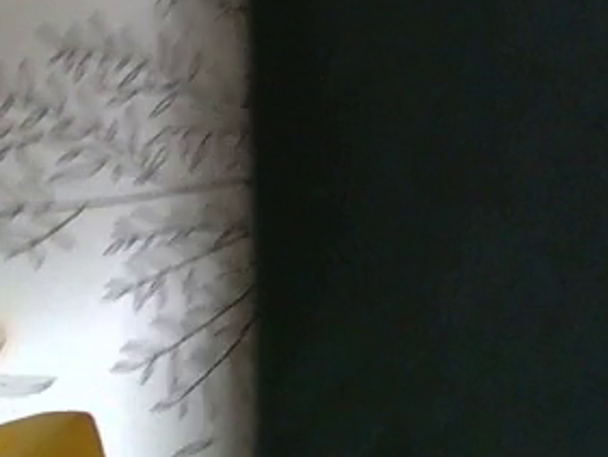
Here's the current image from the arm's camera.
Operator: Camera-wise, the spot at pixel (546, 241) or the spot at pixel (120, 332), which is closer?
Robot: The spot at pixel (120, 332)
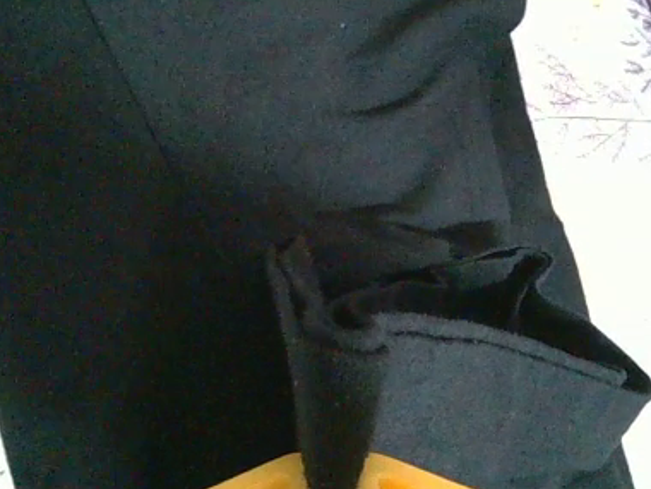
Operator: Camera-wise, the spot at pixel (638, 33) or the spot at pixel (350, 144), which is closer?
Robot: The spot at pixel (350, 144)
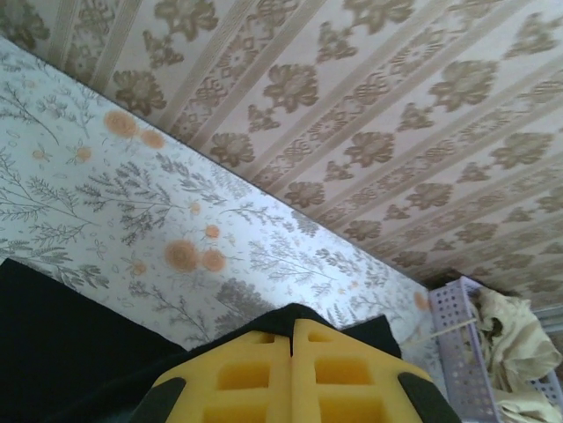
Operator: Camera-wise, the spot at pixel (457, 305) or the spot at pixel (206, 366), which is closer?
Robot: The spot at pixel (206, 366)
